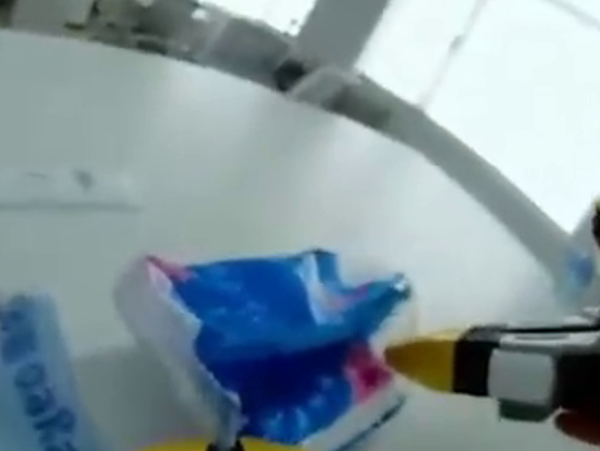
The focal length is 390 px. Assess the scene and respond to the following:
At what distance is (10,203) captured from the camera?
7.70 inches

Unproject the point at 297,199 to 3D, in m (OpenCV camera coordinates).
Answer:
(-0.003, -0.028, 0.432)

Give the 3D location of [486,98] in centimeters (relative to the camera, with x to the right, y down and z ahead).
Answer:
(110.3, -74.5, 200.2)

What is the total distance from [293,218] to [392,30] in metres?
2.49

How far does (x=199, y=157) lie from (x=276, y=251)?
0.15 m

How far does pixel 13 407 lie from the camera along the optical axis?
92 mm

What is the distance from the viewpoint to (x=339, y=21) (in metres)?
2.63

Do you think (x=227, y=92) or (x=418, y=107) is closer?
(x=227, y=92)

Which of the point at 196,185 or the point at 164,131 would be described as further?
the point at 164,131

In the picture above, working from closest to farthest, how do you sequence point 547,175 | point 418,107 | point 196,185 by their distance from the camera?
point 196,185
point 547,175
point 418,107

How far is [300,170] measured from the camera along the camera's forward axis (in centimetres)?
53.1

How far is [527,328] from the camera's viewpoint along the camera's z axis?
0.585 ft

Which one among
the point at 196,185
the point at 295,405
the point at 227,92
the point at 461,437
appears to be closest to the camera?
the point at 295,405

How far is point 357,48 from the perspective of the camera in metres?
2.54

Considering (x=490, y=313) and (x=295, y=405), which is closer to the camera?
(x=295, y=405)

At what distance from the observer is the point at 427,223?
683 mm

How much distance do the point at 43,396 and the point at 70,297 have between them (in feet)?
0.27

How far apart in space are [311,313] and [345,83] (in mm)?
1255

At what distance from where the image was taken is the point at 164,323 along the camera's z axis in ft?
0.39

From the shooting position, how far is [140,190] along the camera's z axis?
0.29 meters

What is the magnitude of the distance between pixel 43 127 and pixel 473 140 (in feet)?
7.24

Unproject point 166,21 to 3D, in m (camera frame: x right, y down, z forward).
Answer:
(-0.830, -1.431, 2.311)

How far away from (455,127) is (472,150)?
170mm
